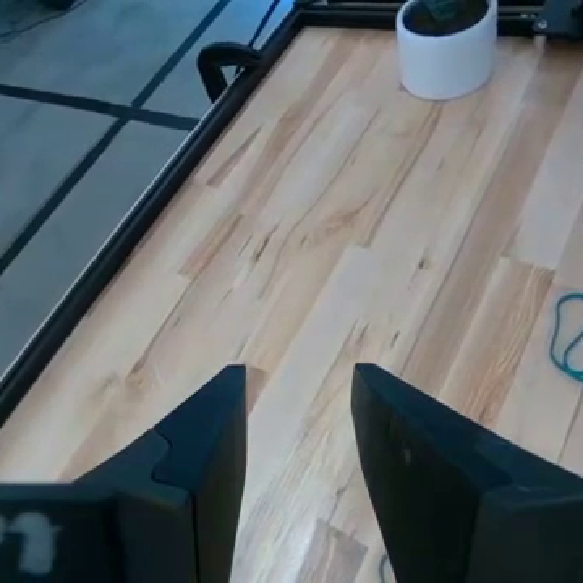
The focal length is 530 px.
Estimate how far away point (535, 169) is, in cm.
48.8
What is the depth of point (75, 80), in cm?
267.3
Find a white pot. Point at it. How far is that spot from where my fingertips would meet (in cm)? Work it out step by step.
Where the fingertips would meet: at (305, 389), depth ≈ 11.0 cm
White pot: at (444, 62), depth ≈ 53.5 cm
Forward = object depth - fingertip depth = 53.5 - 11.0 = 42.5 cm
Right of the fingertips ≈ 18.3 cm
Down from the fingertips ≈ -26.0 cm
Distance = √(forward² + right² + down²) = √(42.5² + 18.3² + (-26.0)²) = 53.1 cm
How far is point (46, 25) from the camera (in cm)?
313.4
